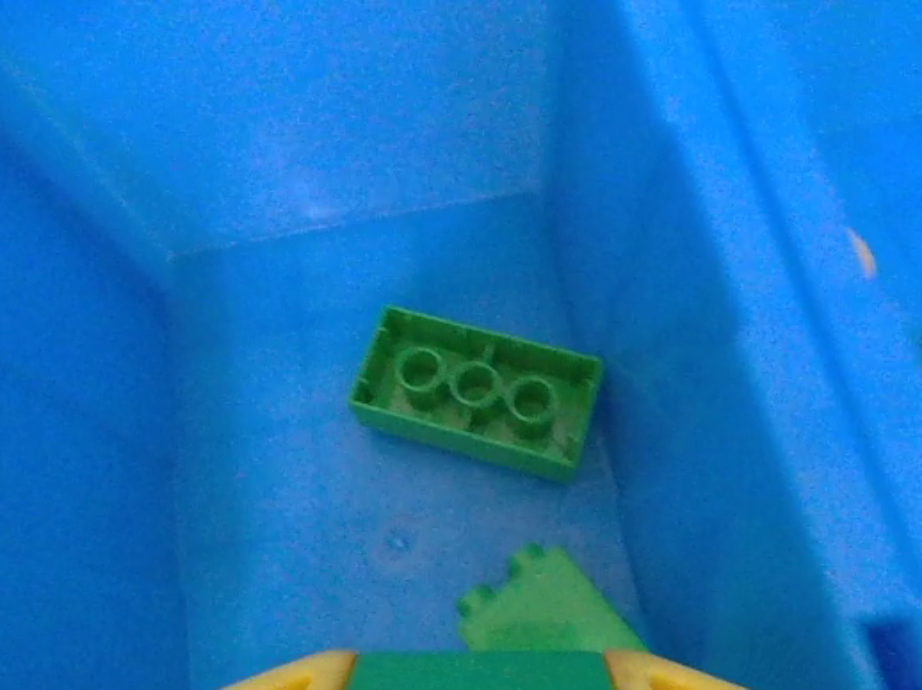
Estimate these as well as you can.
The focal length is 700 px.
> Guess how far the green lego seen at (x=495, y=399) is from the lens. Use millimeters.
186 millimeters
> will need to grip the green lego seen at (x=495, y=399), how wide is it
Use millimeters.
33 millimeters
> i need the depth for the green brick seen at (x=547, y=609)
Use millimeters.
157 millimeters
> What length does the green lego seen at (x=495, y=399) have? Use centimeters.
6.3 centimeters
